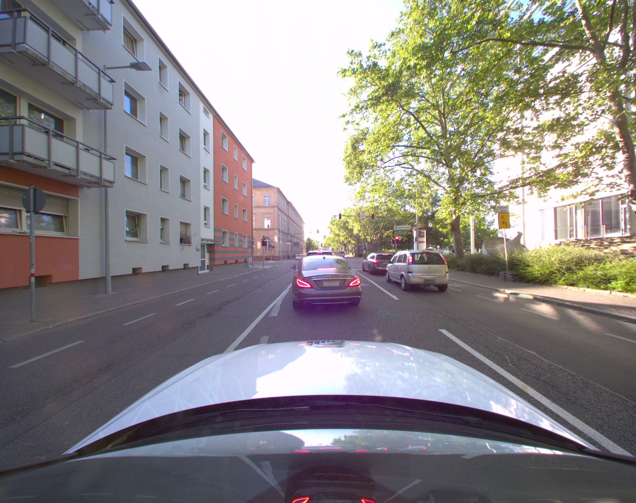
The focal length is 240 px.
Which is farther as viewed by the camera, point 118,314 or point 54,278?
point 54,278

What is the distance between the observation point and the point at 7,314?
240 inches

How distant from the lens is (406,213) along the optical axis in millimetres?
45713

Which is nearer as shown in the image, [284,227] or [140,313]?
[140,313]

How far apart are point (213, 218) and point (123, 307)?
11907mm

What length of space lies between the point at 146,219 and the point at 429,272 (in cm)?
1286

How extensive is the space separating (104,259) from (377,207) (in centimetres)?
4124

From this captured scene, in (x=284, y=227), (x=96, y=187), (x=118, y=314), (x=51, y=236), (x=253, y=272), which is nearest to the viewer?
(x=118, y=314)

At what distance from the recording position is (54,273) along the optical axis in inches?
294

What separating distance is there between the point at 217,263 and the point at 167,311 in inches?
499

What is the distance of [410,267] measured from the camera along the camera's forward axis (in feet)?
29.6

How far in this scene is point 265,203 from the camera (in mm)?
44967

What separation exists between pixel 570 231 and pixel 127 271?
29.0 metres

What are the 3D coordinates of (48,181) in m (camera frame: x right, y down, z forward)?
(-8.46, -2.08, 7.34)

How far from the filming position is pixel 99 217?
898 centimetres

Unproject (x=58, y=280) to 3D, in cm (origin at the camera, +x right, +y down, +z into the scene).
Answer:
(-841, 95, 759)

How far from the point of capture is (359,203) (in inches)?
2002

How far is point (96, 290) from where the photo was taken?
9000 mm

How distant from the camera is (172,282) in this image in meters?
12.4

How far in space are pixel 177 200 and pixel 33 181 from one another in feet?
22.7

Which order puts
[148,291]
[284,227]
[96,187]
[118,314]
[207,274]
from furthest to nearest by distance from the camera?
[284,227] → [207,274] → [148,291] → [96,187] → [118,314]

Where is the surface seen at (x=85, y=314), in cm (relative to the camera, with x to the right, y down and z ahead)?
(-628, 169, 632)

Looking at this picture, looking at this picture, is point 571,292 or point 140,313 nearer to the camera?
point 140,313
